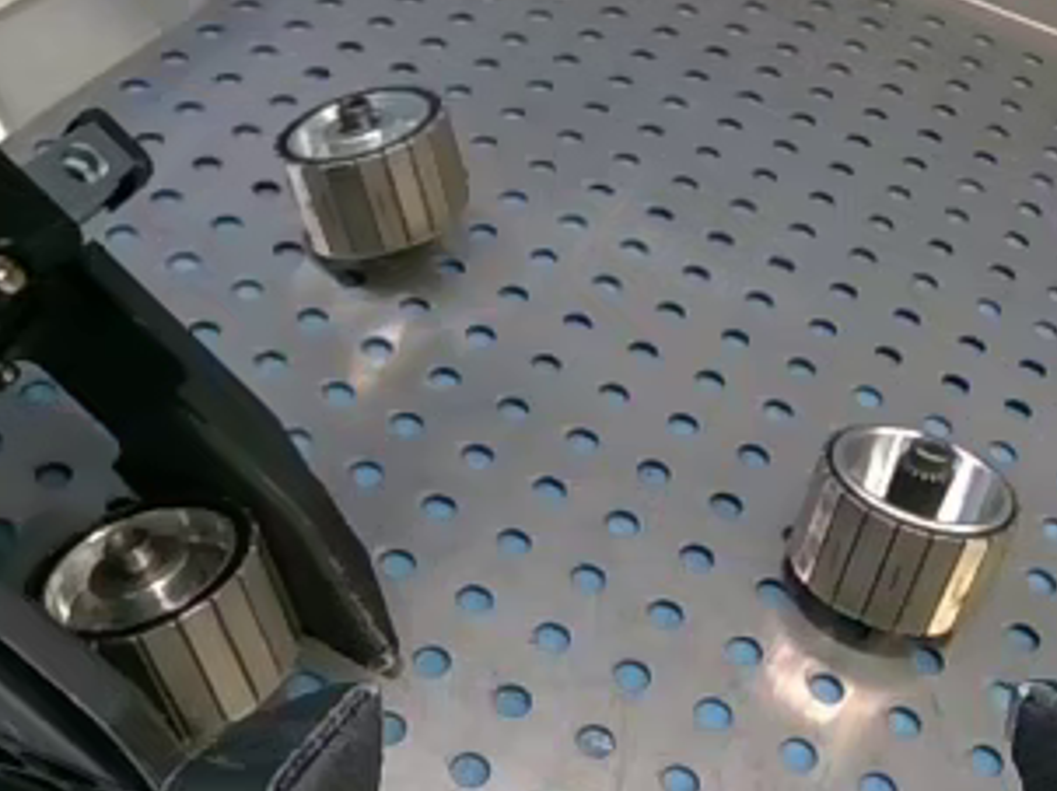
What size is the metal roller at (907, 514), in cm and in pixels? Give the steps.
Physical size: about 3.4 cm
Edges: (863, 625), (937, 440)
Size in pixels = sqrt((937 - 863)^2 + (625 - 440)^2) = 199 px
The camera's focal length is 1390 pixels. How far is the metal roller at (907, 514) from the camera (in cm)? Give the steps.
Depth = focal length * physical size / size in pixels = 1390 * 3.4 / 199 = 23.7 cm
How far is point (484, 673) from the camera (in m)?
0.23
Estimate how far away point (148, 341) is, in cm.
20.3
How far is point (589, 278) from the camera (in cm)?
29.4
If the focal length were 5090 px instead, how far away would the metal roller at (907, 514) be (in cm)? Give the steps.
Depth = focal length * physical size / size in pixels = 5090 * 3.4 / 199 = 87.0 cm
